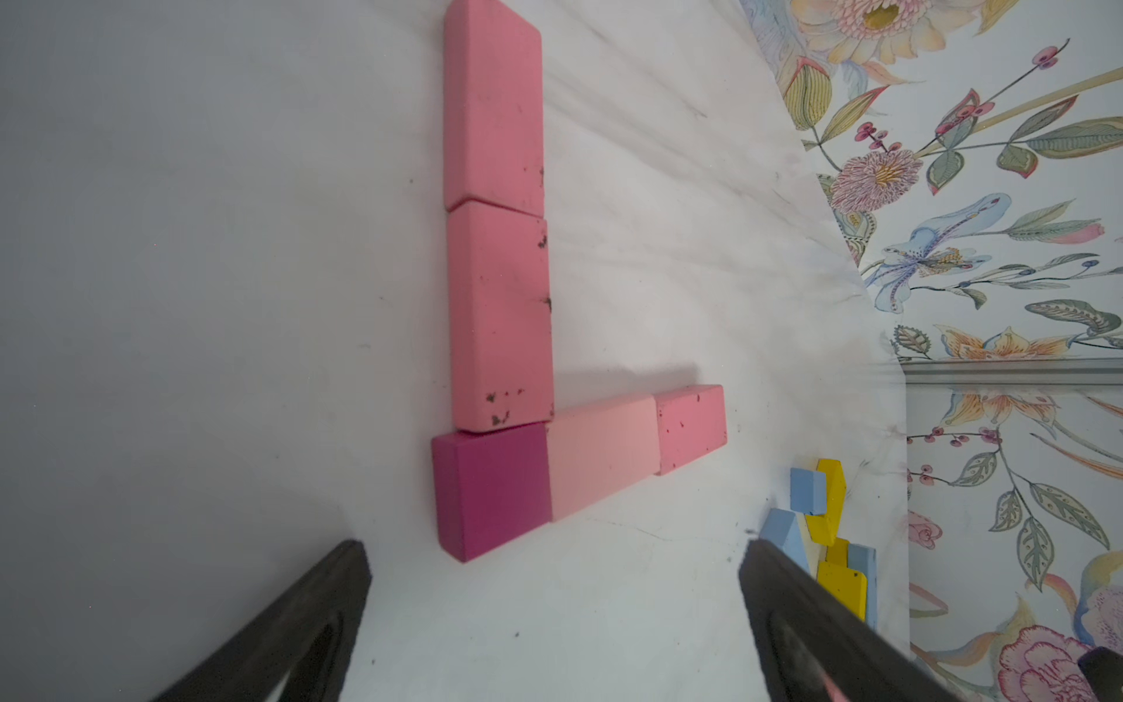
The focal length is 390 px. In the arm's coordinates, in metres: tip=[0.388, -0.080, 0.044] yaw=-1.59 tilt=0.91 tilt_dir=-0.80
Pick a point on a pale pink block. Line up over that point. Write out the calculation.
Pale pink block: pixel (602, 440)
Where the gripper would land: (508, 542)
Gap right in the image ≈ 0.040 m
Gap up in the image ≈ 0.024 m
Image right, in the arm's axes = (cos(yaw), sin(yaw)) = (cos(-1.59), sin(-1.59)) = (-0.019, -1.000)
Image up, in the arm's axes = (-sin(yaw), cos(yaw)) = (1.000, -0.019)
Move = gap right · image right + gap up · image up = 0.040 · (-0.019, -1.000) + 0.024 · (1.000, -0.019) = (0.023, -0.040) m
Goal = tip + move = (0.388, -0.080) + (0.023, -0.040) = (0.411, -0.120) m
Length of the move = √(0.023² + (-0.040)²) = 0.046 m
Lined up before the move (within 0.02 m)? 0.046 ≥ 0.02, so no
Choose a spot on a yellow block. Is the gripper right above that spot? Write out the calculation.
Yellow block: pixel (840, 581)
Where the gripper would land: (508, 542)
Gap right in the image ≈ 0.315 m
Gap up in the image ≈ -0.097 m
Image right, in the arm's axes = (cos(yaw), sin(yaw)) = (cos(-1.59), sin(-1.59)) = (-0.019, -1.000)
Image up, in the arm's axes = (-sin(yaw), cos(yaw)) = (1.000, -0.019)
Move = gap right · image right + gap up · image up = 0.315 · (-0.019, -1.000) + (-0.097) · (1.000, -0.019) = (-0.103, -0.313) m
Goal = tip + move = (0.388, -0.080) + (-0.103, -0.313) = (0.285, -0.393) m
Length of the move = √((-0.103)² + (-0.313)²) = 0.330 m
Lined up (within 0.02 m)? 0.330 ≥ 0.02, so no
